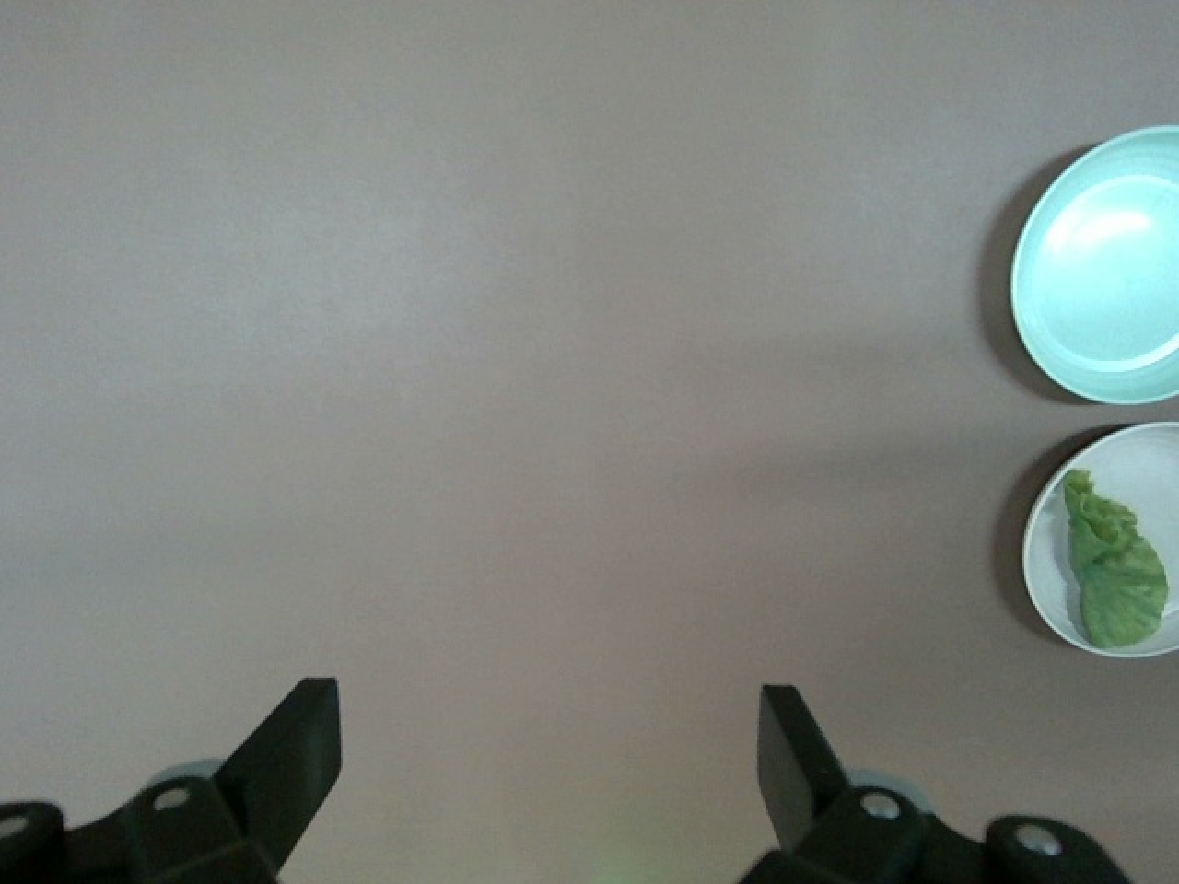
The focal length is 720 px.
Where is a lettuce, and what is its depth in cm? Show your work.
Position in the image: (1115, 579)
Edges: (1103, 495), (1133, 645)
Size in the image = √((1133 − 1103)² + (645 − 495)²) = 153 px
Real size ≈ 12.8 cm
Depth = focal length × real size / size in the image = 720 × 12.8 / 153 = 60.2 cm
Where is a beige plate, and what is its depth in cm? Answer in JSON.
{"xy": [1043, 564], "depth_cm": 58.5}
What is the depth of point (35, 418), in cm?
57.1
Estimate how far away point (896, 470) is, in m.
0.58
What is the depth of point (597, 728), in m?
0.63
